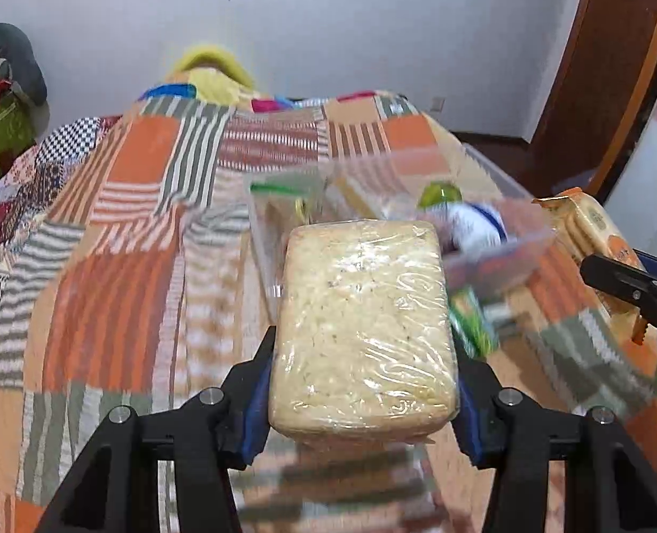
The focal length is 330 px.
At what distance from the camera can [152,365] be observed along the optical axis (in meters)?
0.243

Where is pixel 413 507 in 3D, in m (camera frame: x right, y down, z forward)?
(0.048, 0.151, 0.158)

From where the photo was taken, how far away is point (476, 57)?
146.0cm

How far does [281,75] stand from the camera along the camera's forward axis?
135.5cm

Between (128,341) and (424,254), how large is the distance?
27.0 centimetres

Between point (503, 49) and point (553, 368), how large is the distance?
201.4 centimetres

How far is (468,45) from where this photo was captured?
4.573 ft

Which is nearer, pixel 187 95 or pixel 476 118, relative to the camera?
pixel 187 95

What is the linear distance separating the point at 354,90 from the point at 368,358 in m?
1.698

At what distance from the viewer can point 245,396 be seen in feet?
0.271

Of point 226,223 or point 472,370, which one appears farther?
point 226,223

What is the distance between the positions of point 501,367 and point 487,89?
6.620ft

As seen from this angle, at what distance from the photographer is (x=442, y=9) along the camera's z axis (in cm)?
121.2

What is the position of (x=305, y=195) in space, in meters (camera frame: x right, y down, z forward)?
(-0.021, -0.062, 0.286)

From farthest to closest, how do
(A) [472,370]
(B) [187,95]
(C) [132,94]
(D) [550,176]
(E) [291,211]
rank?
(D) [550,176], (C) [132,94], (B) [187,95], (E) [291,211], (A) [472,370]

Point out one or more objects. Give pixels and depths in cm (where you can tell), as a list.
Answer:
- brown door (618, 38)
- green packet (471, 324): 22.4 cm

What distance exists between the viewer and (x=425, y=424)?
77 mm

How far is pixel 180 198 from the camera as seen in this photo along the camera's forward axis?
18.16 inches
